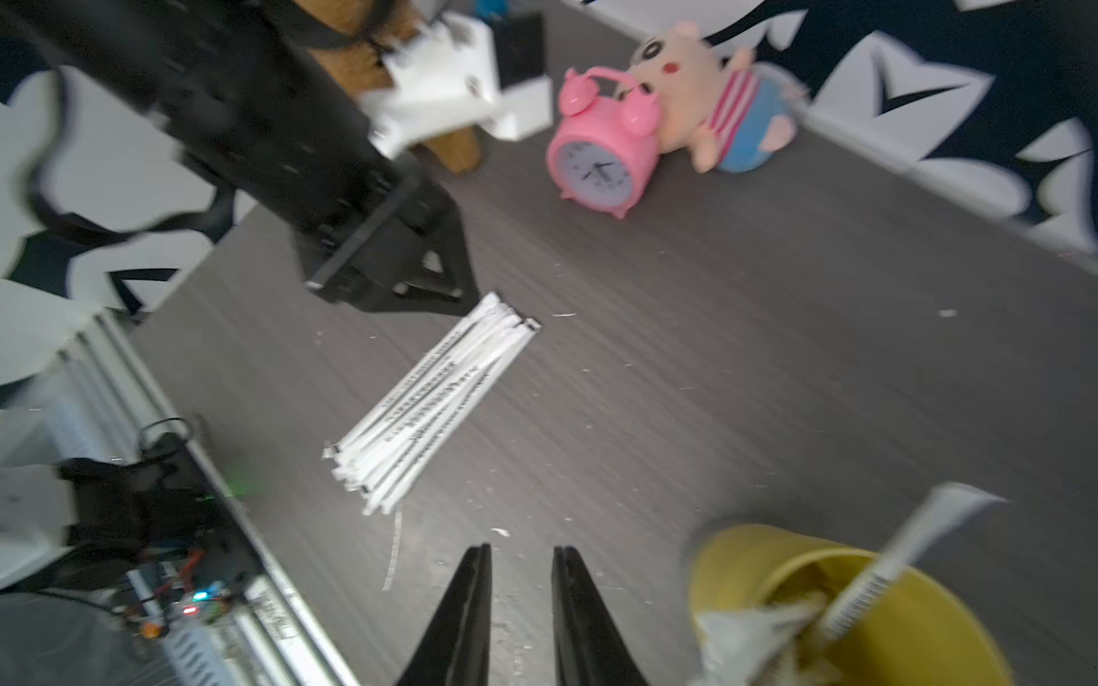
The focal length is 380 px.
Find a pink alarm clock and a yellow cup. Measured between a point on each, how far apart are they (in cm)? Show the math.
Pink alarm clock: pixel (604, 148), depth ≈ 34.9 cm
Yellow cup: pixel (921, 641), depth ≈ 20.7 cm
Difference in the image plane ≈ 34.6 cm
Depth difference = 34.9 − 20.7 = 14.2 cm
Distance = √(difference in the image plane² + depth difference²) = √(34.6² + 14.2²) = 37.4 cm
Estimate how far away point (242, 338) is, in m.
0.474
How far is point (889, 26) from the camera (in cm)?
34.7
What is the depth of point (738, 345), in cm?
37.7
